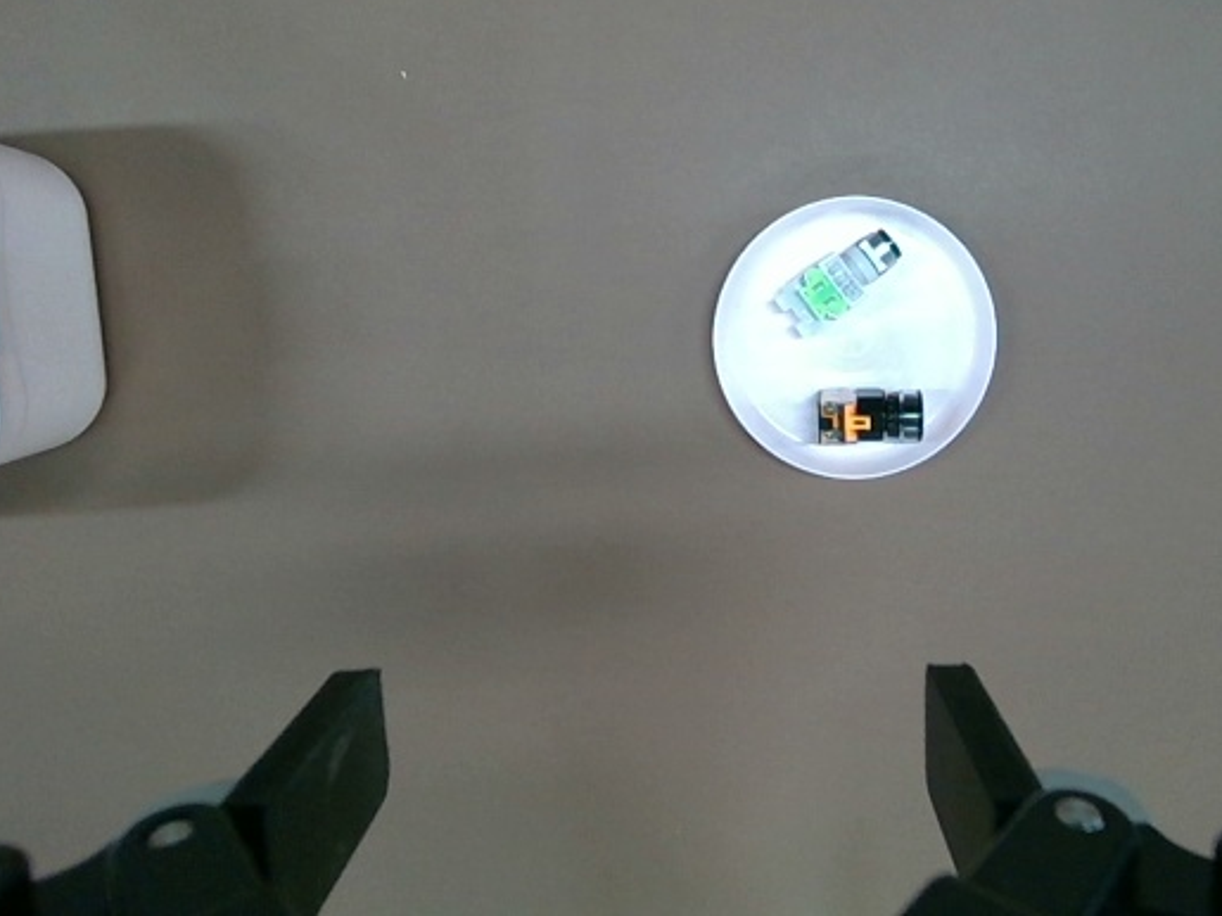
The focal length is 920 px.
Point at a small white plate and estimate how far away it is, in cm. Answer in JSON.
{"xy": [917, 333], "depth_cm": 61.2}
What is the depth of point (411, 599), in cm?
63.2
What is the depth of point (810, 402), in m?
0.62
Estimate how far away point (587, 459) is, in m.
0.62
